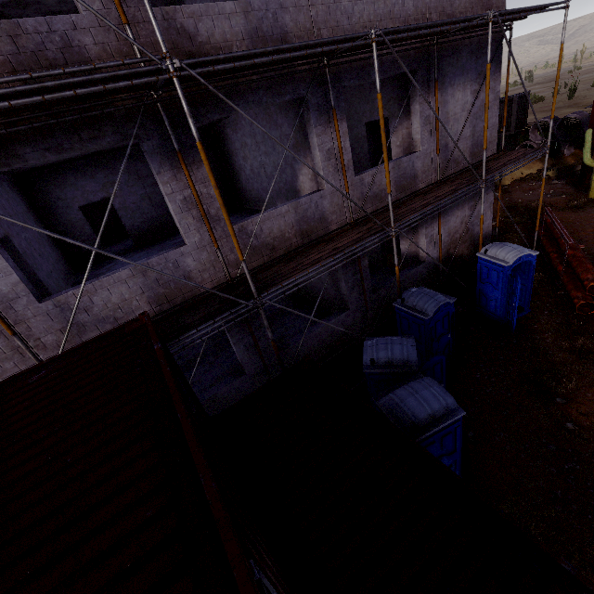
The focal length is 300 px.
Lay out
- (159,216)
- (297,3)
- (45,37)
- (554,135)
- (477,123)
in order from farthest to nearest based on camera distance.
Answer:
(554,135) → (159,216) → (477,123) → (297,3) → (45,37)

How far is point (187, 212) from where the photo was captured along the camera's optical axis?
21.2 ft

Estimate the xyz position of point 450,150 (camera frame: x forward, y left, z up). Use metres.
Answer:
(10.45, -5.40, 5.14)

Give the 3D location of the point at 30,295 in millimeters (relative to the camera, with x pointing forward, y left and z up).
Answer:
(5457, 4903, 26)

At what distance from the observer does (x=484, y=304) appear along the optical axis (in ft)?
33.4

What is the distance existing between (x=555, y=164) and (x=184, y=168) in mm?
27406

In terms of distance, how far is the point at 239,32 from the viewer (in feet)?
19.7

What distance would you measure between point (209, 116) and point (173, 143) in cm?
96

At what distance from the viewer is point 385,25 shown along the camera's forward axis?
7703mm

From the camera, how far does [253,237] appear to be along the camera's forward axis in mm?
7457

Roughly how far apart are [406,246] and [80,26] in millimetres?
11478

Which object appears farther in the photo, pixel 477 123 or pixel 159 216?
pixel 159 216

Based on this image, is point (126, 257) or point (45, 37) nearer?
point (45, 37)

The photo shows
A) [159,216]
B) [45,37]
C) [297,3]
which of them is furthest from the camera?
[159,216]

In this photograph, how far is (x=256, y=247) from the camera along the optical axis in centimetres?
758

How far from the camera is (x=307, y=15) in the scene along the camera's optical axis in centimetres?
661

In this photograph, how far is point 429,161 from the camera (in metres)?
10.0

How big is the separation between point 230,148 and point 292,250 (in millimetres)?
7827

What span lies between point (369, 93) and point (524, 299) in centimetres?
896

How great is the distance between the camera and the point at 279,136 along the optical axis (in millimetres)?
9531

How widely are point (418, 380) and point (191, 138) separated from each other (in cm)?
667

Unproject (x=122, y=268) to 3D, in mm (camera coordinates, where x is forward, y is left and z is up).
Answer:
(6266, 3671, 597)
